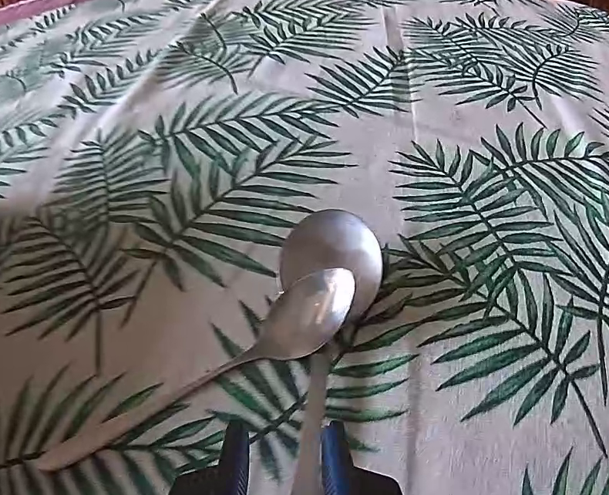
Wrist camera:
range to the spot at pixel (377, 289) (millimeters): 191
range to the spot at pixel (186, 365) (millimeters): 180
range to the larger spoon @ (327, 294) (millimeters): 180
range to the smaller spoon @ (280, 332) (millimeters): 180
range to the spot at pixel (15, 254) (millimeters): 228
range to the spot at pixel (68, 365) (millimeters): 182
